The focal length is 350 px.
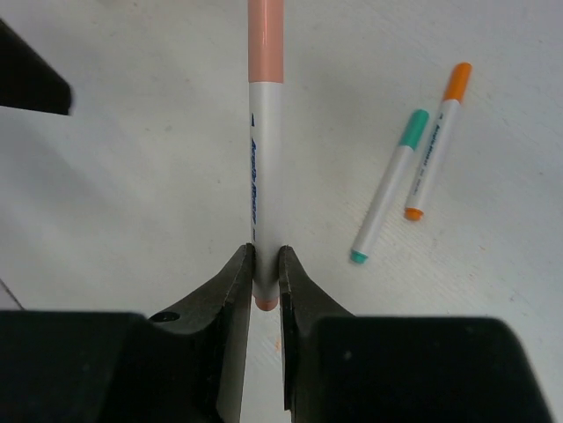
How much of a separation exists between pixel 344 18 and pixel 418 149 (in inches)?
4.90

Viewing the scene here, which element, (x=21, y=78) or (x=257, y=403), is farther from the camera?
(x=257, y=403)

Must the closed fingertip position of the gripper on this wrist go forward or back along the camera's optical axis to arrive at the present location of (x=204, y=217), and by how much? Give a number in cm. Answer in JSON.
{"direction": "forward", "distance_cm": 13.4}

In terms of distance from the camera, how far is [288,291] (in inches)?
3.73

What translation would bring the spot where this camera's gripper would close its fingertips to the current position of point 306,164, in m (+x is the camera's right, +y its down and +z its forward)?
(0.026, -0.058, 0.124)

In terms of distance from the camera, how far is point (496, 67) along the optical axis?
10.12 inches

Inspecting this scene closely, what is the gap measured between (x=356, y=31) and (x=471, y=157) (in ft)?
0.443

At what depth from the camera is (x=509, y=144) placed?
0.821 feet

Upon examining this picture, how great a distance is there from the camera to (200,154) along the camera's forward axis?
0.950 ft

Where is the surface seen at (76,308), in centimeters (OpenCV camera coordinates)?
(-17.6, 7.9, 29.4)

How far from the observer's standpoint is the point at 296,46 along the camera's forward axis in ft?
0.936

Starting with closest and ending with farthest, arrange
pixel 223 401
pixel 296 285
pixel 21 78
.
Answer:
pixel 223 401 → pixel 296 285 → pixel 21 78

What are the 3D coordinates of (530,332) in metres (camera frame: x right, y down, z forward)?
(0.172, 0.080, 0.236)

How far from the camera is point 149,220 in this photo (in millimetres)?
291

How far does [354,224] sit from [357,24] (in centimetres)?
16.3

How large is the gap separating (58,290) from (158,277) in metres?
0.096

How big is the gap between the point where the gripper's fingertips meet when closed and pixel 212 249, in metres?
0.140

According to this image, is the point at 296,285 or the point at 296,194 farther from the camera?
the point at 296,194

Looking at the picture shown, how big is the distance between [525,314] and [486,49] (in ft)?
0.645

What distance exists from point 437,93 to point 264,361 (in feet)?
0.803

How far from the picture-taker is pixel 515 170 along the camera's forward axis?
24.8 centimetres

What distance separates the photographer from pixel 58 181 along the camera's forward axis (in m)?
0.310

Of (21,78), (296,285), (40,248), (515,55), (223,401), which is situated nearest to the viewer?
(223,401)

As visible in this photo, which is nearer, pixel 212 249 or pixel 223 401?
pixel 223 401

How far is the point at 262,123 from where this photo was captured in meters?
0.124

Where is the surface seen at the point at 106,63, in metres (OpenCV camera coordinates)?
(-0.162, -0.141, 0.314)

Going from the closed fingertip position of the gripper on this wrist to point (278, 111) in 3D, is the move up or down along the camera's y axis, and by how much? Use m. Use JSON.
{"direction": "up", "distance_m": 0.055}
